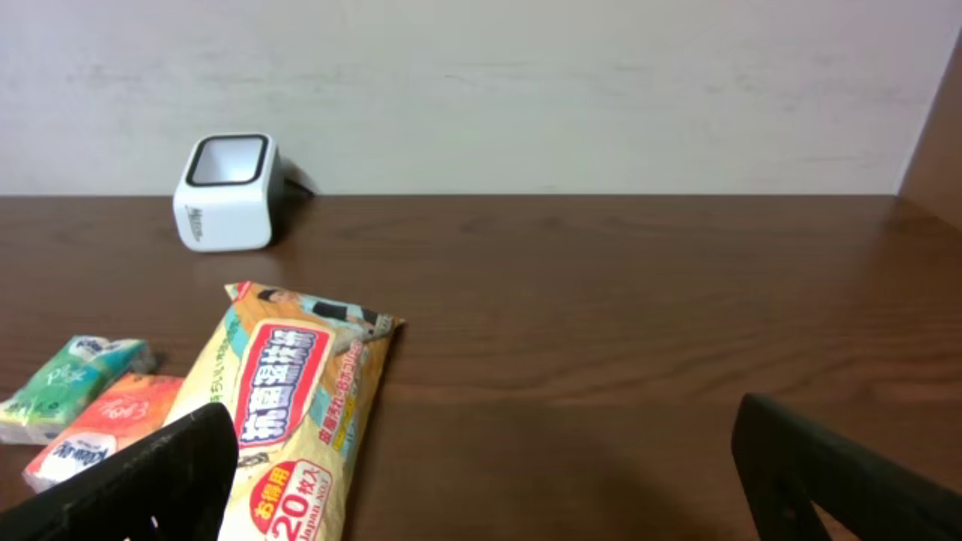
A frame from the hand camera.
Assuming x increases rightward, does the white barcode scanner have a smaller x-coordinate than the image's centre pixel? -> Yes.
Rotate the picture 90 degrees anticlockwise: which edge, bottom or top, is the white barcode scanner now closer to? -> Bottom.
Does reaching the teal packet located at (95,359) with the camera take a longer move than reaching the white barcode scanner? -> No.
